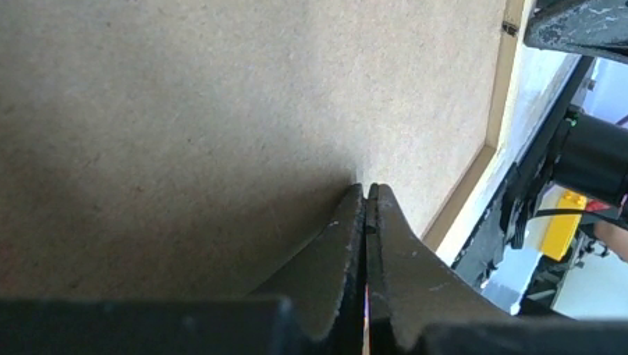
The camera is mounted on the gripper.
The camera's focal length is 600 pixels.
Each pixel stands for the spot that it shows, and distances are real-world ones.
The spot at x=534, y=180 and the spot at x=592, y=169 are 51 millimeters apart.
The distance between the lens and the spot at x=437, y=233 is 231 millimeters.
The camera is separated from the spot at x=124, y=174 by 84 millimeters.
